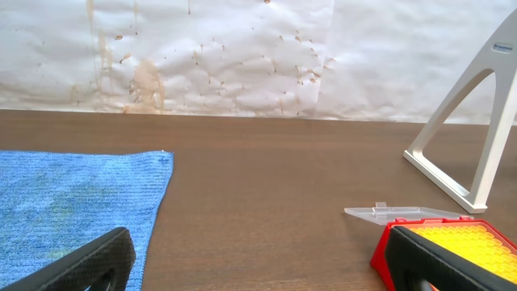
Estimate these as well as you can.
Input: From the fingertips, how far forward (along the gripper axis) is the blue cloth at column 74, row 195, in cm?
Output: The along-axis distance from the fingertips to the blue cloth at column 74, row 195 works out to 19.2 centimeters.
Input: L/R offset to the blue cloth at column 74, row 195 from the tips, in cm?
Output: Compared with the fingertips, the blue cloth at column 74, row 195 sits off to the side by 24.9 centimeters to the left.
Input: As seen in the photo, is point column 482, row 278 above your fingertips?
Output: No.
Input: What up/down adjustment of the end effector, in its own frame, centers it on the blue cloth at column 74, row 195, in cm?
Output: The TCP, moving up or down in the gripper frame to center on the blue cloth at column 74, row 195, needs to go 13.7 centimeters down.
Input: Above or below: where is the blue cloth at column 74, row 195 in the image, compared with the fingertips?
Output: The blue cloth at column 74, row 195 appears above the fingertips in the image.
